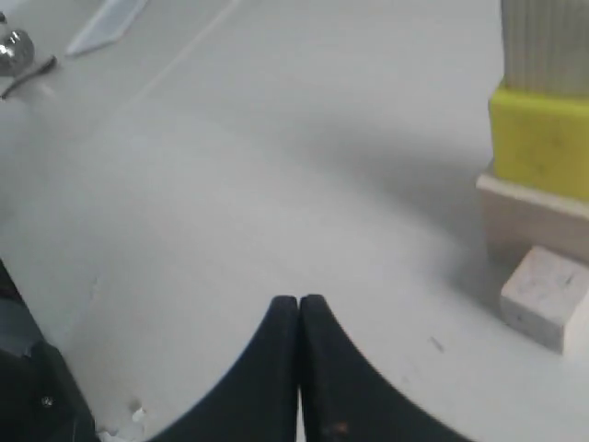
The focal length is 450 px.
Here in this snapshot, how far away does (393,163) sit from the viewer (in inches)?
17.53

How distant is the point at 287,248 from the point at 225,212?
106 mm

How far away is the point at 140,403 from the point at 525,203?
343mm

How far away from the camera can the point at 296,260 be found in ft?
1.384

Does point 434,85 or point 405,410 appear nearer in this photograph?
point 405,410

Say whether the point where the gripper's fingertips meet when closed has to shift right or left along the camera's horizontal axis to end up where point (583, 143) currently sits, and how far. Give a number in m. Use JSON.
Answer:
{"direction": "right", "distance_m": 0.140}

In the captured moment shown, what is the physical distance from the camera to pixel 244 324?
402 millimetres

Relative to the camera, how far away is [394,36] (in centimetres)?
57.9

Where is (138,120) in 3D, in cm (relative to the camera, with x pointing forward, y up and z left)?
(74.6, 13.5, 25.2)

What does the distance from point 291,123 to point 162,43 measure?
1.599 ft

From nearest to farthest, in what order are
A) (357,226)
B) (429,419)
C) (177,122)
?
(429,419) → (357,226) → (177,122)

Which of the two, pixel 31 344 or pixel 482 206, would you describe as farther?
pixel 31 344

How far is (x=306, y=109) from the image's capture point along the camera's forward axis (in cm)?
56.4

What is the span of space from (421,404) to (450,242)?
0.127 meters

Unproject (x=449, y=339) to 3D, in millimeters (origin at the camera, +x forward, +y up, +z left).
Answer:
(319, -96, -110)

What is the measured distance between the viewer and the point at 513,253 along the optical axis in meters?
0.315

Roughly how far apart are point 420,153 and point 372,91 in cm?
12.5

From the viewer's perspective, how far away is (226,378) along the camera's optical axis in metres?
0.079

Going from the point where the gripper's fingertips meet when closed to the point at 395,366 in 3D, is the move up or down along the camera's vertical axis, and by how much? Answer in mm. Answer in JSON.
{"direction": "down", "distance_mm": 82}

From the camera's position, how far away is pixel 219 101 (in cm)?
67.0

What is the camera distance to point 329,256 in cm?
40.9

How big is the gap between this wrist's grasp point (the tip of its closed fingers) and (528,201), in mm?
202

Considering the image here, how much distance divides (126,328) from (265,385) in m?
0.428

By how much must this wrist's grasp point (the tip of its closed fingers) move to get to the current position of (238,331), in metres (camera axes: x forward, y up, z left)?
(0.279, -0.080, 0.049)

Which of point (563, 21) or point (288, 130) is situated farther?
point (288, 130)

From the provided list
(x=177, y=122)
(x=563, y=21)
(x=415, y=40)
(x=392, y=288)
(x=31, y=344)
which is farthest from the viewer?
(x=177, y=122)

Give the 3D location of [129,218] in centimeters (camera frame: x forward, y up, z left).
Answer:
(57.8, -2.1, 20.8)
